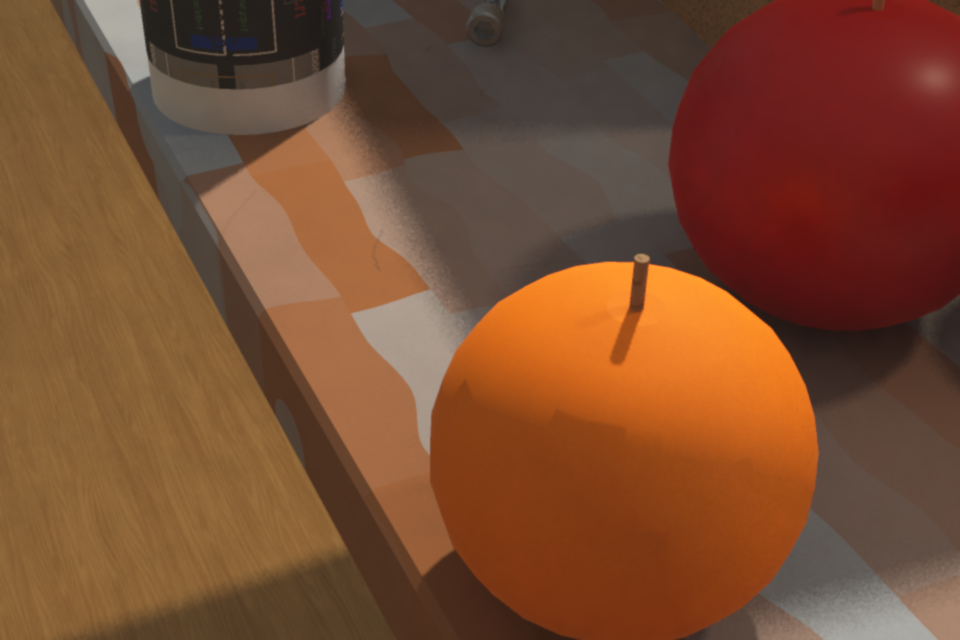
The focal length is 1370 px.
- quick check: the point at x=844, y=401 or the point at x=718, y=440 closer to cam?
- The nearer one is the point at x=718, y=440.
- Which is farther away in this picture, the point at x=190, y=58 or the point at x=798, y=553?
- Farther: the point at x=190, y=58
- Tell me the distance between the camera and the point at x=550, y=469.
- Roughly 220 millimetres.
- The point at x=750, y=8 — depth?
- Depth: 429 millimetres.
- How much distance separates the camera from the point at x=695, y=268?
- 355 millimetres or so.
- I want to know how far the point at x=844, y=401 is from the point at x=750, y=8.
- Roughly 164 millimetres.
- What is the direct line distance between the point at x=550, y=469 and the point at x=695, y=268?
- The distance is about 148 millimetres.
